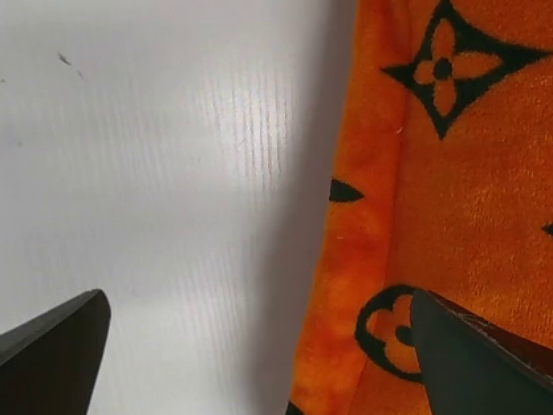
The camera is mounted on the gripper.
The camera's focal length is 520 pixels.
Q1. Using depth, how far is the surface at x=78, y=135 from the surface at x=84, y=369 in cm? Digits only.
A1. 18.1

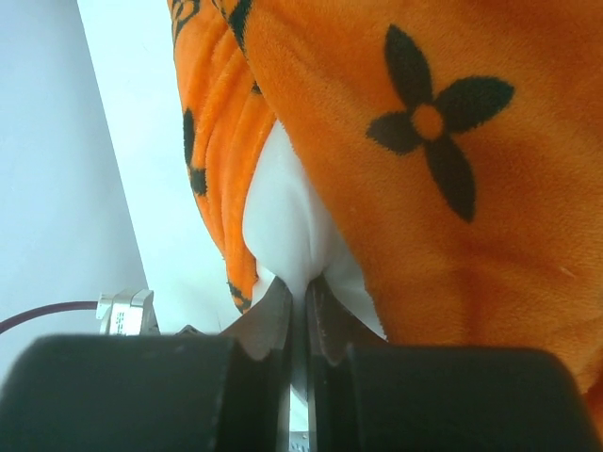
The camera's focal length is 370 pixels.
Q2. Using depth, how far is the surface at x=169, y=243 from the surface at x=101, y=209 in cm? Digits only.
A2. 23.5

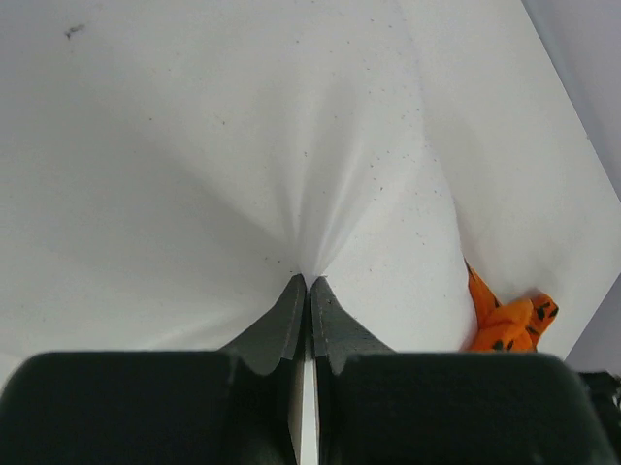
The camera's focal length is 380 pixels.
Q3. Using depth, how far is the surface at x=565, y=232 from the surface at x=251, y=400 in cm? Digits only.
A3. 77.9

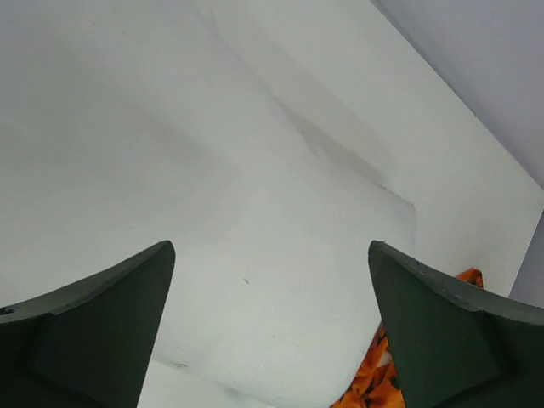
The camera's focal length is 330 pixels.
Q4. Using depth, how far is the surface at x=452, y=56 from the surface at x=390, y=134 in cm? Digits only.
A4. 17.6

